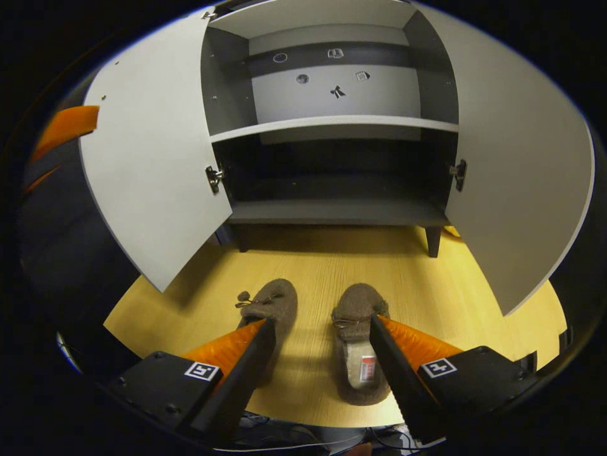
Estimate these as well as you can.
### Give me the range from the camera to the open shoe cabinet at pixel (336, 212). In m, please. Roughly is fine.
0.39

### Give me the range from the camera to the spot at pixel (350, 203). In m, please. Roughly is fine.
0.41

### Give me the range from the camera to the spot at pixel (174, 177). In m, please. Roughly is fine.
0.27

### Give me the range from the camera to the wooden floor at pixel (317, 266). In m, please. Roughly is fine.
0.43

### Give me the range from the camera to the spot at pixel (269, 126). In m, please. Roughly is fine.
0.30

